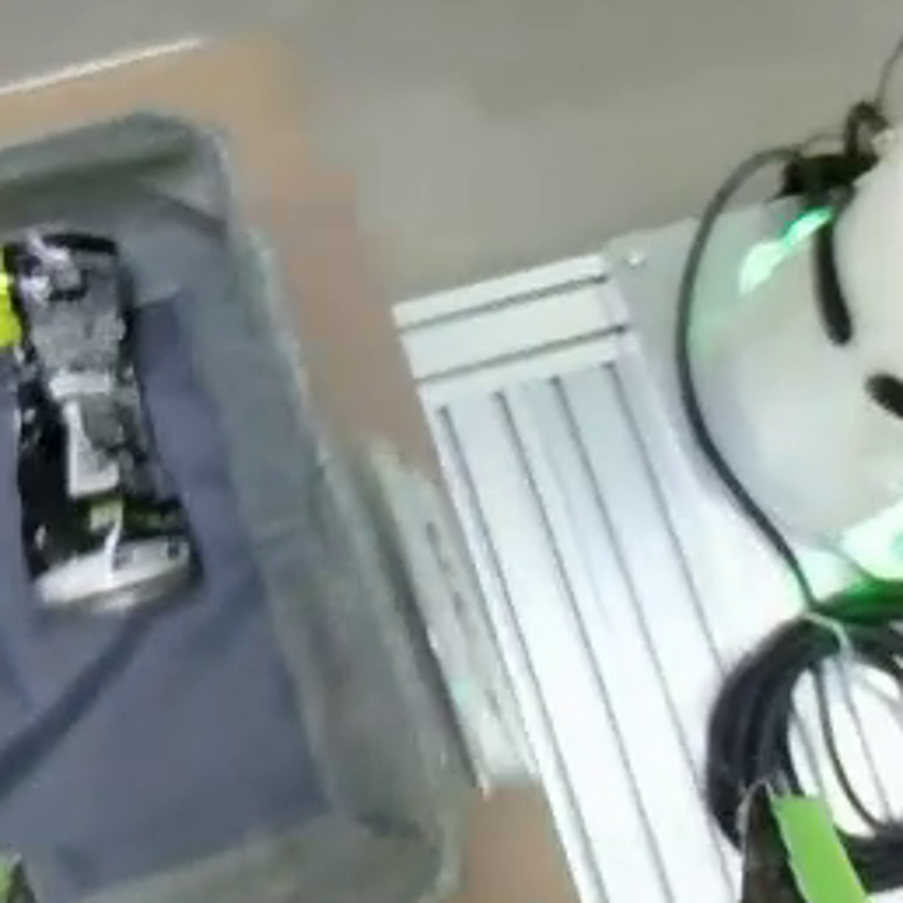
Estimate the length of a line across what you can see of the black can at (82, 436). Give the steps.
Physical span: about 13.2 cm
Edges: (34, 231), (122, 606)
Span in pixels = sqrt((122 - 34)^2 + (606 - 231)^2) = 385 px
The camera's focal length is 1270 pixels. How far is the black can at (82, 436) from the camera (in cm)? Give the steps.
Distance = focal length * physical span / span in pixels = 1270 * 13.2 / 385 = 43.5 cm
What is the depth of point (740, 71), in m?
1.59
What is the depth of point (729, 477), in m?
0.60
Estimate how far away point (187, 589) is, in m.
0.45
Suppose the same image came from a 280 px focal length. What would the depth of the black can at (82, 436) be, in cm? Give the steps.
Distance = focal length * physical span / span in pixels = 280 * 13.2 / 385 = 9.6 cm
